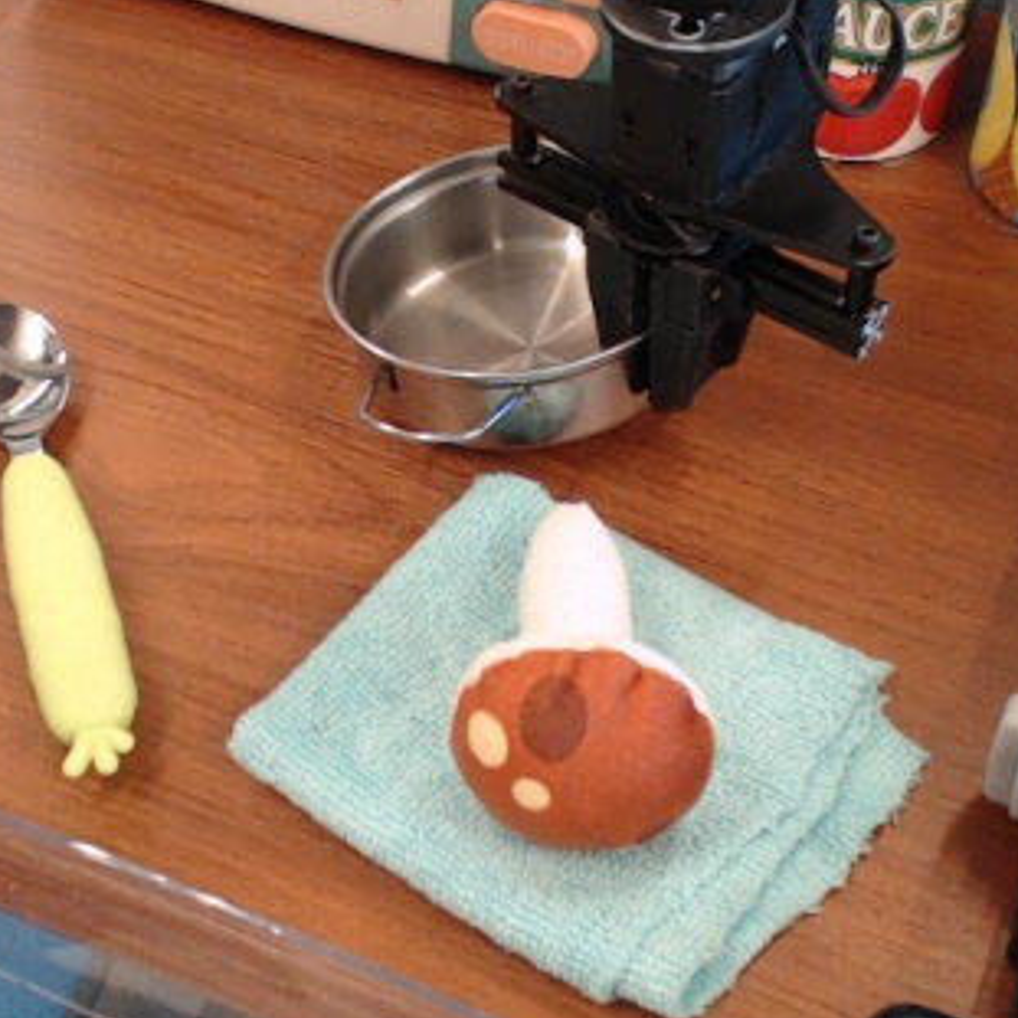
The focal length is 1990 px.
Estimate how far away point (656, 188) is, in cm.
43.5
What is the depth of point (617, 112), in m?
0.43
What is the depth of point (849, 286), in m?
0.43
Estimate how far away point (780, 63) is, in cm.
42.3
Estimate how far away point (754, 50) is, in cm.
40.0
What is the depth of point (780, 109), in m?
0.43
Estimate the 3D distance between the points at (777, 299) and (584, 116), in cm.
6.1
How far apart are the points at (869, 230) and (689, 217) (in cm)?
4.8
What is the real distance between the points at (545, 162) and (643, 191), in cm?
4.2
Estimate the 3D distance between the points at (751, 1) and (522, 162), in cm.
8.8
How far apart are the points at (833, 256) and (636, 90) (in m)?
0.06
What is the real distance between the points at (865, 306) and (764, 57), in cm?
5.9
